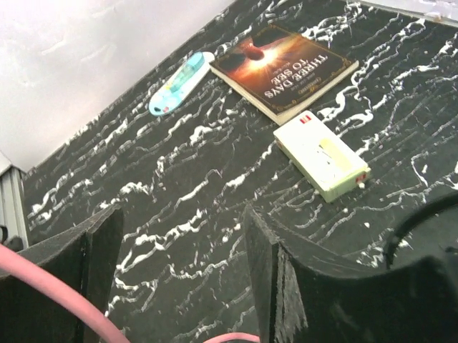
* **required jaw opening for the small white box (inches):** 2.3
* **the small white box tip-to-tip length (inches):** 4.5
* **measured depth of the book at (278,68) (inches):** 19.7
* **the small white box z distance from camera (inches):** 13.5
